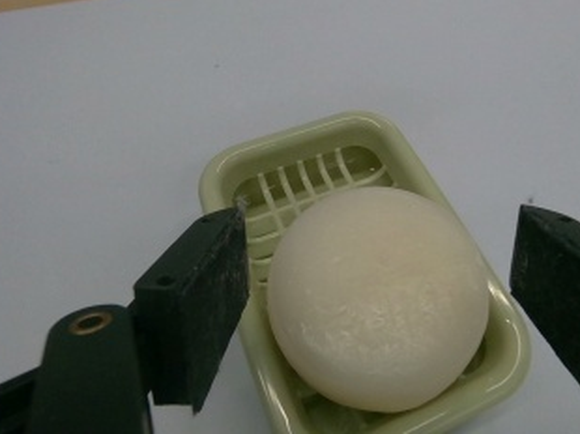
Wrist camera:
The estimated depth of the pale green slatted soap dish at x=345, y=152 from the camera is 17.8 cm.
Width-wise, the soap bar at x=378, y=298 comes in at 6.0 cm.
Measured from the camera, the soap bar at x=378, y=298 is 11.1 cm away.
